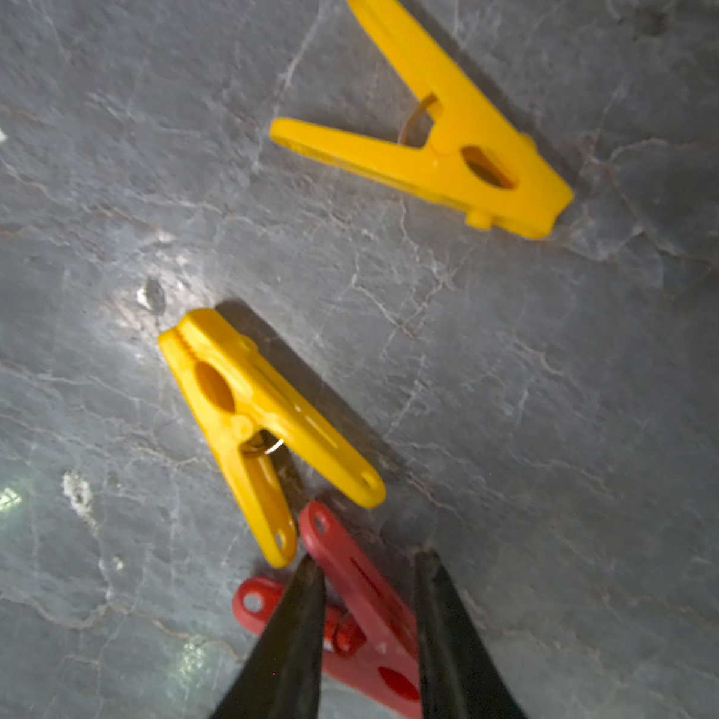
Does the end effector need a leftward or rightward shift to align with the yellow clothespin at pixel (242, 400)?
left
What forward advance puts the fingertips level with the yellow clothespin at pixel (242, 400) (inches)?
0.3
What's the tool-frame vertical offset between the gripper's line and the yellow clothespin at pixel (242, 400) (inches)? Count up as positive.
1.6
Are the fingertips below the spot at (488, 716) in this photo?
no
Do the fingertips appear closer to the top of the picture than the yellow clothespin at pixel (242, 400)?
no
